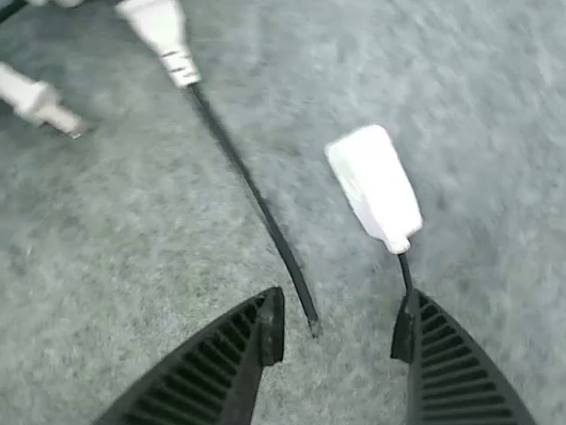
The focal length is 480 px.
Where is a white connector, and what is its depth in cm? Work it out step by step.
Location: (35, 99)
Endpoints: (16, 113), (32, 80)
Size in the image = √((32 - 16)² + (113 - 80)²) = 37 px
Actual size ≈ 1.4 cm
Depth = focal length × actual size / size in the image = 480 × 1.4 / 37 = 18.2 cm
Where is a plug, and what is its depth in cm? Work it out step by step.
Location: (367, 168)
Endpoints: (351, 134), (408, 247)
Size in the image = √((408 - 351)² + (247 - 134)²) = 127 px
Actual size ≈ 5.6 cm
Depth = focal length × actual size / size in the image = 480 × 5.6 / 127 = 21.2 cm
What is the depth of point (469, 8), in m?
0.244
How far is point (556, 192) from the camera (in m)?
0.259
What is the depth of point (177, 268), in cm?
21.3
